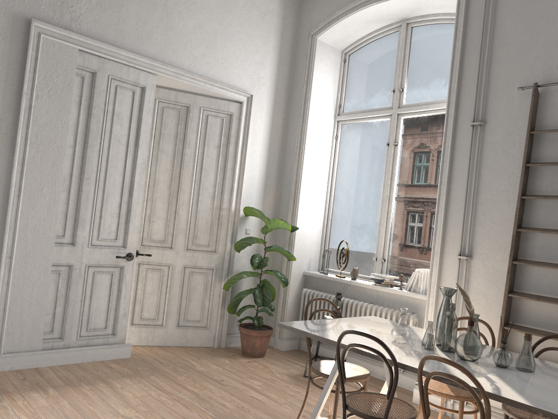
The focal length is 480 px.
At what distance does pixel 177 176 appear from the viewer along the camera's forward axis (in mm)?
5348

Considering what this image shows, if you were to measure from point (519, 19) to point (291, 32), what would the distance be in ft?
9.11

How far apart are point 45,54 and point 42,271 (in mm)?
1862

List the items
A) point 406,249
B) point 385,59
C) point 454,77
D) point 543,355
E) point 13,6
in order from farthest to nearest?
point 385,59 → point 406,249 → point 454,77 → point 13,6 → point 543,355

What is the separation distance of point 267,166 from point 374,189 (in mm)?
1303

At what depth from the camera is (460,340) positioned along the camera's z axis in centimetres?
285

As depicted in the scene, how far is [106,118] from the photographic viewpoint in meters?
4.54

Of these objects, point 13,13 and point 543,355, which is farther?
point 13,13

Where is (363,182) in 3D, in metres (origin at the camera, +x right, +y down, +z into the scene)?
(1.00, -0.37, 5.70)

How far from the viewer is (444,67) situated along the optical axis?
5.06 metres

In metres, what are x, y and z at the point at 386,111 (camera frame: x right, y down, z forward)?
(1.22, -1.16, 5.50)

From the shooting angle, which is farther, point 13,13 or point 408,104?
point 408,104

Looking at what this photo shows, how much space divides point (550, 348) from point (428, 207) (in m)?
2.03

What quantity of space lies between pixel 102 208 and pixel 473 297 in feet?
11.2

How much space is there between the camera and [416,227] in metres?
5.12

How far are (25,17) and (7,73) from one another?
503 millimetres

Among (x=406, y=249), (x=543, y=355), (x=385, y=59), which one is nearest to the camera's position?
(x=543, y=355)

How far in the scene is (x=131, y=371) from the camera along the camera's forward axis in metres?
4.35

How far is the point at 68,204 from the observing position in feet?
14.3

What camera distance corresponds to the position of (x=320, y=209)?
5993 millimetres

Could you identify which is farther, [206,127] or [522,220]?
[206,127]

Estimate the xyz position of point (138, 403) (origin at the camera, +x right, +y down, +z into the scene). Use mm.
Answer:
(-1058, 1433, 3643)

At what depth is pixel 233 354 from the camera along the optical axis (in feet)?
17.4
